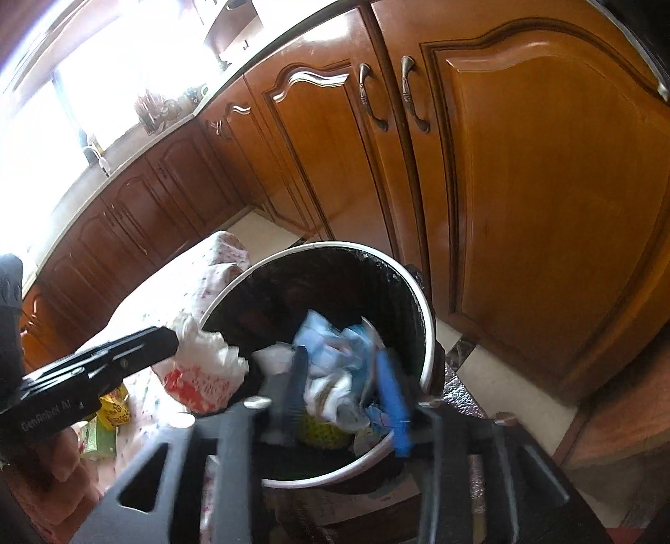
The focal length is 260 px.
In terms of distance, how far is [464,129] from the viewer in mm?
247

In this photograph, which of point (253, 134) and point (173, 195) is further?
point (173, 195)

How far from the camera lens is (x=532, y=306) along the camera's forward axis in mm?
342

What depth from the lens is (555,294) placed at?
0.287 metres

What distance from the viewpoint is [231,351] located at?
16.4 cm

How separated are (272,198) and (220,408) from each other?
1020 millimetres

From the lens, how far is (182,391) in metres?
0.134

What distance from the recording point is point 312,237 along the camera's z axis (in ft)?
3.155

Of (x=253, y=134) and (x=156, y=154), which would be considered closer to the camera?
(x=253, y=134)

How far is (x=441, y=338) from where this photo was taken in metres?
0.636

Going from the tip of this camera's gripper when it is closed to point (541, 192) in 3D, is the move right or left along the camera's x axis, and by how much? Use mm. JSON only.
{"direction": "right", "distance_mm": 235}

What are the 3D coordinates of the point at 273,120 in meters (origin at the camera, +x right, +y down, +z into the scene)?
(-0.171, -0.431, 0.549)

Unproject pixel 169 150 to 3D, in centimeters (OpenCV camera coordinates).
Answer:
(-95.0, -76.2, 105.7)

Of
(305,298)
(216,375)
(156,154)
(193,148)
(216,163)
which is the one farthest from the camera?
(216,163)

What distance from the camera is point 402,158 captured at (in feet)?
1.167

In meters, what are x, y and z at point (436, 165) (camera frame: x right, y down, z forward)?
(0.139, -0.175, 0.323)

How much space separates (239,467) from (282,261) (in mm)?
208

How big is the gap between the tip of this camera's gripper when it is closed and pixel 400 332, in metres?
0.102

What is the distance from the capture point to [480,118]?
0.217 meters

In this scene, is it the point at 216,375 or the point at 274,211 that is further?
the point at 274,211

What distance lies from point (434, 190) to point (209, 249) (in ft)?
1.496

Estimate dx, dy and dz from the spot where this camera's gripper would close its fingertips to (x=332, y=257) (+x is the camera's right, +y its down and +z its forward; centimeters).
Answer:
(-0.7, -6.3, 10.3)

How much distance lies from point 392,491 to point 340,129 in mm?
584

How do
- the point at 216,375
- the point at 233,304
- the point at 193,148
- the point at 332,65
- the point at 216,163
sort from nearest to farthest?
the point at 216,375 → the point at 233,304 → the point at 332,65 → the point at 193,148 → the point at 216,163

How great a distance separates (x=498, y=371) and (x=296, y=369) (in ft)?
2.031

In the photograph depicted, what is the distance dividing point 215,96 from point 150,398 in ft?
3.141

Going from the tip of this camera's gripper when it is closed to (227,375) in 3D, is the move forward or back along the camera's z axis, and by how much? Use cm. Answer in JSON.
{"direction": "forward", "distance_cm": 2.8}
